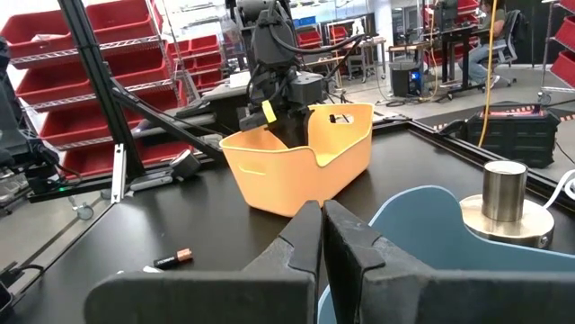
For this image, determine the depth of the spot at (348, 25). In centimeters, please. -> About 448.2 cm.
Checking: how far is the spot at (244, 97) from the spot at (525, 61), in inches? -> About 168.5 in.
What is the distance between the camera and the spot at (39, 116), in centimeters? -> About 225.2 cm.
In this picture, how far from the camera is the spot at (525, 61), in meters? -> About 3.691 m.
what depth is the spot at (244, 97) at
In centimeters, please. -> About 105.5 cm.
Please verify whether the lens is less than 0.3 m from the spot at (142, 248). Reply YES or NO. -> NO.
